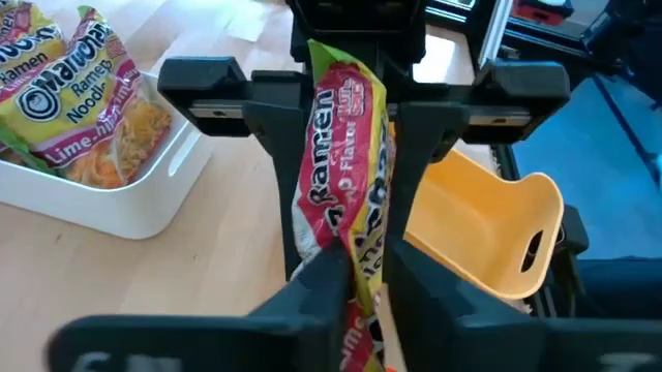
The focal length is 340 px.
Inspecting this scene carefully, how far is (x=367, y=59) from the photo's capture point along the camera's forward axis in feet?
0.50

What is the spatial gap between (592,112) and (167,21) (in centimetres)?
274.6

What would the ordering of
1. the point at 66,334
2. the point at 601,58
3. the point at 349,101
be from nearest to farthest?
the point at 66,334
the point at 349,101
the point at 601,58

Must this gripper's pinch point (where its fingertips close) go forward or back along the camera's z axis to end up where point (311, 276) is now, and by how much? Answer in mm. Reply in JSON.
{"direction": "back", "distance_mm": 34}

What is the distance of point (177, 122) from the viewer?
13.09 inches

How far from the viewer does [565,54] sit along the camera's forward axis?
606mm

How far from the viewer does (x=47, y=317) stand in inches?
8.83

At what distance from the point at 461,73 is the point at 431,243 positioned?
326 millimetres

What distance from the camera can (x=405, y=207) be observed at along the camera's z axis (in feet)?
0.49

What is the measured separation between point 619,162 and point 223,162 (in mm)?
2481

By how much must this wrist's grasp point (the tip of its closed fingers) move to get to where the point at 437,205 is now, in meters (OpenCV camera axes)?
(0.098, -0.003, 0.241)

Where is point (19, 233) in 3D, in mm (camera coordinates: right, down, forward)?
(-239, 33, 252)

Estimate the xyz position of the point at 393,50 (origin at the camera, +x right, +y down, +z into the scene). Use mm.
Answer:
(28, -66, 158)

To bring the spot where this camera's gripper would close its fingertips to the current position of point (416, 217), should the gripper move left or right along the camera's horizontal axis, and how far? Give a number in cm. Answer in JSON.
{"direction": "right", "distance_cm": 7.2}

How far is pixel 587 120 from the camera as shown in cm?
220.9

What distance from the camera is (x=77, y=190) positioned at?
205 mm

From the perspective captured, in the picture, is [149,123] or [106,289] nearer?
[106,289]

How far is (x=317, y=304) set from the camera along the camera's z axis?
6.2 cm

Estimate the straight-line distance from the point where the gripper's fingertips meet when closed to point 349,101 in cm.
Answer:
4.9

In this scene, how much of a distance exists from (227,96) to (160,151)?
18.7 cm

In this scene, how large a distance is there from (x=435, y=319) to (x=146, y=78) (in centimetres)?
31.9

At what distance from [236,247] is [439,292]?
239 mm

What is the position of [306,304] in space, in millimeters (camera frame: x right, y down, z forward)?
(-5, 21, 62)

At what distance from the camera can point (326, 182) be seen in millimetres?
104

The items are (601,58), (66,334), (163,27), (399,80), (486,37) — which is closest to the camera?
(66,334)

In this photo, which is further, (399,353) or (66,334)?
(399,353)

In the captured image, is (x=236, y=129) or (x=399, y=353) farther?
(x=399, y=353)
